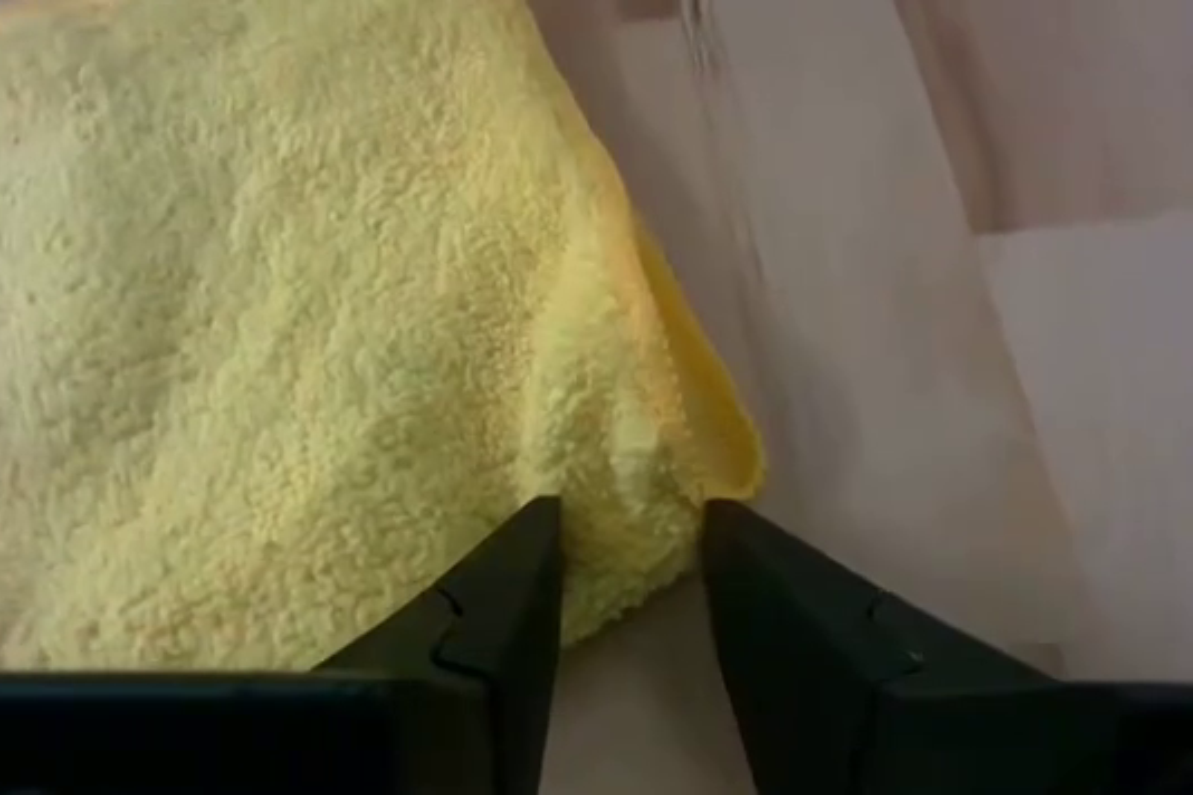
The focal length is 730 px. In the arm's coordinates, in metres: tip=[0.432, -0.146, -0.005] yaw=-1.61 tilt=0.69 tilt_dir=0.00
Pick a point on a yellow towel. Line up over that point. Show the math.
Yellow towel: pixel (273, 315)
Where the gripper would land: (647, 534)
Offset right in the picture ≈ -0.063 m
Offset up in the picture ≈ 0.038 m
Picture right, in the arm's axes = (cos(yaw), sin(yaw)) = (cos(-1.61), sin(-1.61)) = (-0.039, -0.999)
Picture up, in the arm's axes = (-sin(yaw), cos(yaw)) = (0.999, -0.039)
Move = offset right * picture right + offset up * picture up = -0.063 * (-0.039, -0.999) + 0.038 * (0.999, -0.039) = (0.040, 0.061) m
New position = tip + move = (0.432, -0.146) + (0.040, 0.061) = (0.472, -0.085) m
Length of the move = sqrt(0.040^2 + 0.061^2) = 0.073 m
Lined up before moving (within 0.02 m)? 0.073 >= 0.02, so no
